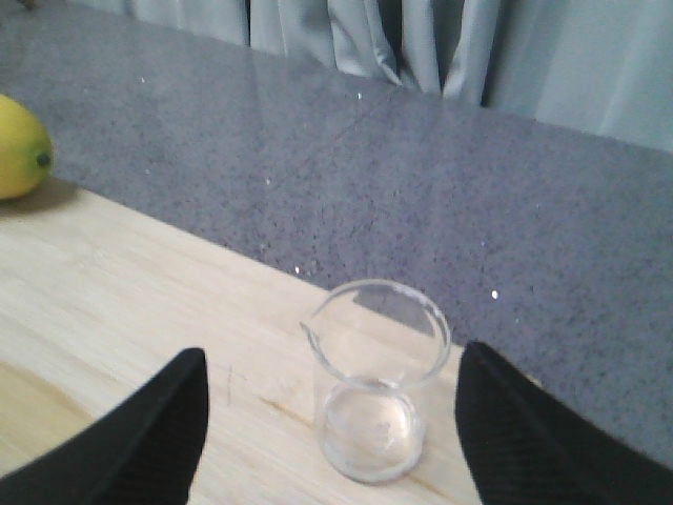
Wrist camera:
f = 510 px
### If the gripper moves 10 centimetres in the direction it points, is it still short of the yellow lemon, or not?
Yes.

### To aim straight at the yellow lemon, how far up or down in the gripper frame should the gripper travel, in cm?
Up 1.4 centimetres.

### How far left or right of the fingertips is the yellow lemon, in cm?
Left 17.8 centimetres.

